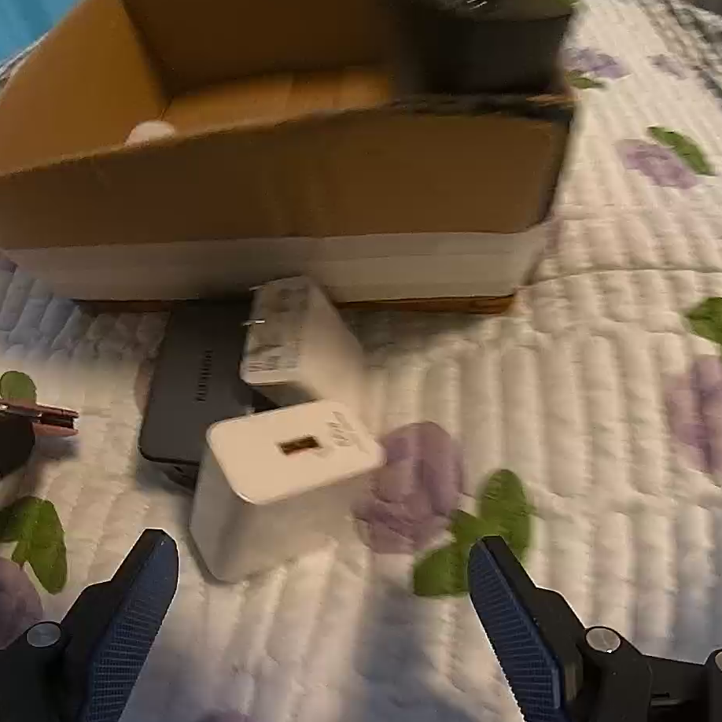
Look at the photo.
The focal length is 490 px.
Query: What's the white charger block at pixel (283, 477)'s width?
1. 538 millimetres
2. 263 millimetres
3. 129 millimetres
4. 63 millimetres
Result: 4
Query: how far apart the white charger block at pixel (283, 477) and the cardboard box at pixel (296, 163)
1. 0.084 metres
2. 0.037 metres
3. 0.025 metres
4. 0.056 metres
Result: 1
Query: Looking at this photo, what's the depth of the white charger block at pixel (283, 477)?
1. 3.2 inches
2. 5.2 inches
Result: 2
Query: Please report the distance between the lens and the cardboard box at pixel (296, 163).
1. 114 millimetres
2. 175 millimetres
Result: 1
